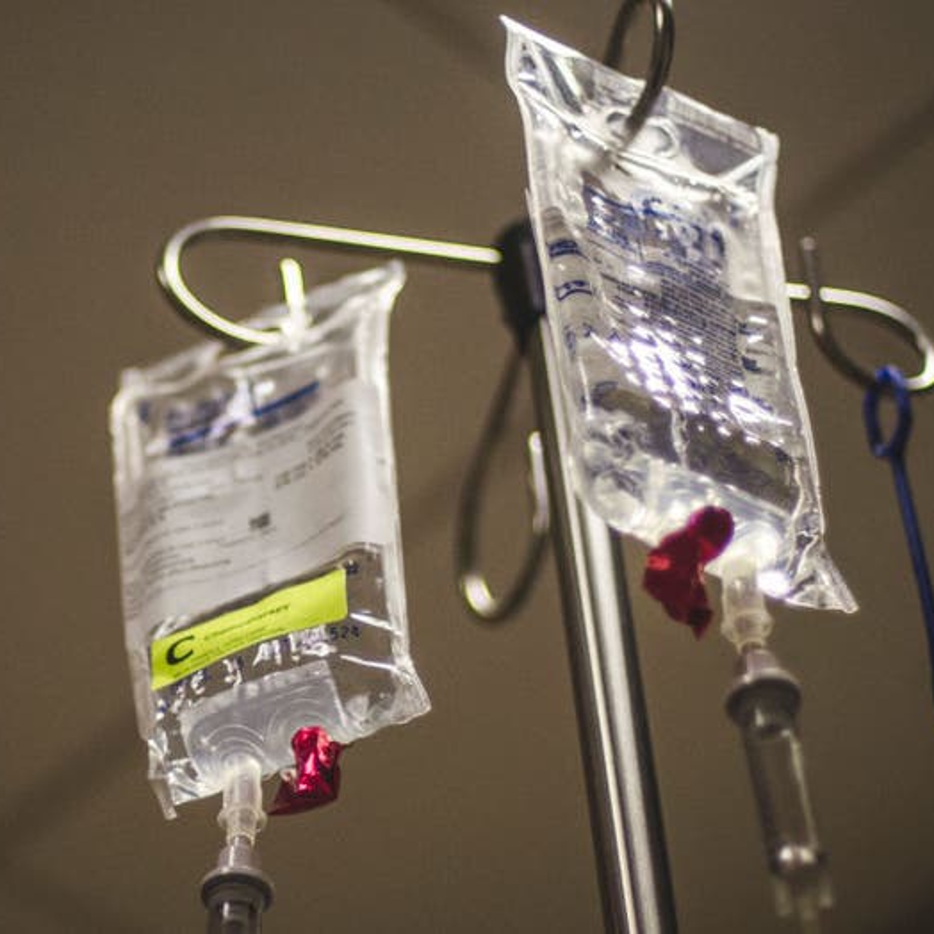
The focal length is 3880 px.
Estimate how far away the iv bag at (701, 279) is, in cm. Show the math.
Edges: (501, 20), (853, 612)
Physical size ≈ 20.9 cm
Size in pixels = √((853 − 501)² + (612 − 20)²) = 689 px
Depth = focal length × physical size ÷ size in pixels = 3880 × 20.9 ÷ 689 = 117.7 cm
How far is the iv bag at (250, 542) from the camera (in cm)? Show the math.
Edges: (326, 283), (354, 744)
Physical size ≈ 14.7 cm
Size in pixels = √((354 − 326)² + (744 − 283)²) = 462 px
Depth = focal length × physical size ÷ size in pixels = 3880 × 14.7 ÷ 462 = 123.5 cm
